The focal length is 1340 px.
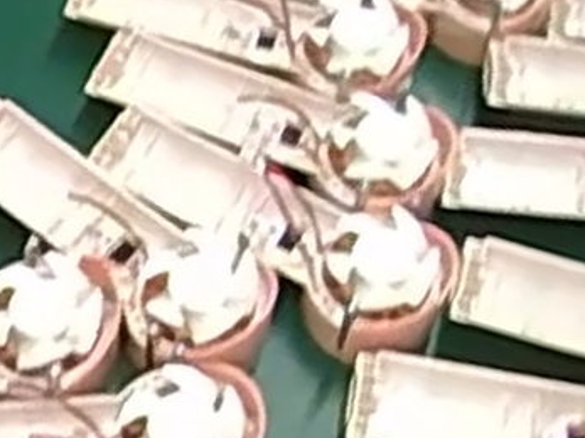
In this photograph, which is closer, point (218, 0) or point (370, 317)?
point (370, 317)

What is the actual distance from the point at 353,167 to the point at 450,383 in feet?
0.36

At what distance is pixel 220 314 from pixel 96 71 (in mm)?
157

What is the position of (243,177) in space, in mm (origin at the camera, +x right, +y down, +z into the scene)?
(-23, -19, 626)

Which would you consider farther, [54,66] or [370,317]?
[54,66]

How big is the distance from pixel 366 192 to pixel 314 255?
0.04 m

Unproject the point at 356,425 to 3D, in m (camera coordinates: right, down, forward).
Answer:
(0.027, 0.088, 0.573)

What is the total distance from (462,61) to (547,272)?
0.14 metres

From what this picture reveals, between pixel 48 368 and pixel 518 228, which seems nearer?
pixel 48 368

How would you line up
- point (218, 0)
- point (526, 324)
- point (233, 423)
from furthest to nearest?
1. point (218, 0)
2. point (526, 324)
3. point (233, 423)

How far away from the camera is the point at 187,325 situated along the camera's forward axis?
56.7cm

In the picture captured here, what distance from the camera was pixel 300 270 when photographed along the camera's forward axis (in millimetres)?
606

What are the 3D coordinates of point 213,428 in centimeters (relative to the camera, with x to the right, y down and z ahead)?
(-3.2, 8.4, 54.0)

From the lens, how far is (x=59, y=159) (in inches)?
24.78

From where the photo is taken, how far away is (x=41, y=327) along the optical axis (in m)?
0.56

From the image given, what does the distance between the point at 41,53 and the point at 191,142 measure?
3.59 inches

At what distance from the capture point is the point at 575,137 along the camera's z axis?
664 millimetres

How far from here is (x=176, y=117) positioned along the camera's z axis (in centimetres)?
64.7

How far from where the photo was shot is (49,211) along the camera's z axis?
61.7 cm

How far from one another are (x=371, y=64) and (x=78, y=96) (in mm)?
144

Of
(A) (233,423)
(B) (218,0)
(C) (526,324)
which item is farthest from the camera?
(B) (218,0)

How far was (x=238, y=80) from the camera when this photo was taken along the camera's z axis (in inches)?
26.07

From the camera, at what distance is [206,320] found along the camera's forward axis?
1.862ft
